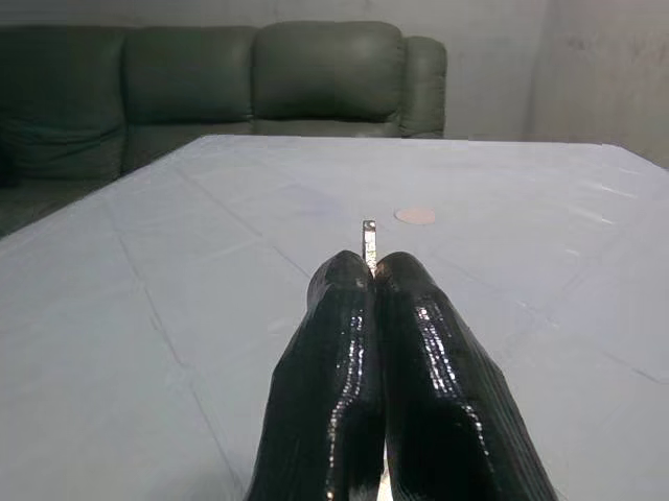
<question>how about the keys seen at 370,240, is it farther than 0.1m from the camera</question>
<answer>yes</answer>
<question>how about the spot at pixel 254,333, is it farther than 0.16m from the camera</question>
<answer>yes</answer>
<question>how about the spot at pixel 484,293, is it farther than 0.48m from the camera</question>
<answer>no</answer>
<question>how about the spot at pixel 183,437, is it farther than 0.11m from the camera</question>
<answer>yes</answer>
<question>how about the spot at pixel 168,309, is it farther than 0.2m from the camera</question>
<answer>yes</answer>
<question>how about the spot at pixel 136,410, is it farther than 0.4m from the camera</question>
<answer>no</answer>
